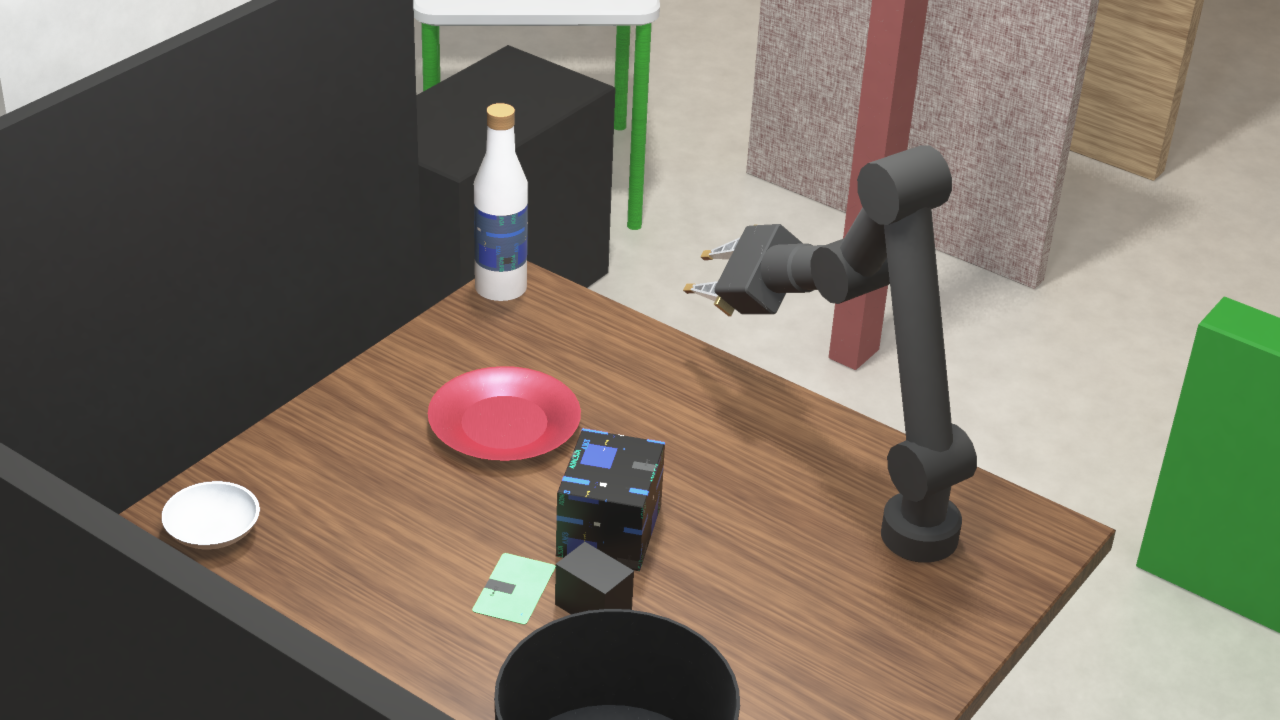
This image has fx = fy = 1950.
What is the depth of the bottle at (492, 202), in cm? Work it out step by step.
Physical span ≈ 5.9 cm
Edge pixels: (474, 202), (527, 202)
Apparent span = 527 - 474 = 53 px
Depth = focal length · physical span / apparent span = 1950 · 5.9 / 53 = 217.1 cm
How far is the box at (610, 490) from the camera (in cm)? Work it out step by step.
Physical span ≈ 11.5 cm
Edge pixels: (600, 549), (620, 435)
Apparent span = √((620 - 600)² + (549 - 435)²) = 116 px
Depth = focal length · physical span / apparent span = 1950 · 11.5 / 116 = 193.3 cm
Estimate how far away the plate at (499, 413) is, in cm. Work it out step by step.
Physical span ≈ 15.8 cm
Edge pixels: (428, 413), (580, 413)
Apparent span = 580 - 428 = 152 px
Depth = focal length · physical span / apparent span = 1950 · 15.8 / 152 = 202.7 cm
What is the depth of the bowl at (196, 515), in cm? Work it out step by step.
Physical span ≈ 9.0 cm
Edge pixels: (162, 515), (257, 515)
Apparent span = 257 - 162 = 95 px
Depth = focal length · physical span / apparent span = 1950 · 9.0 / 95 = 184.7 cm
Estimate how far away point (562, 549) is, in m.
1.876
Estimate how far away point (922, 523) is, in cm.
188.5
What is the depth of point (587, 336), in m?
2.179
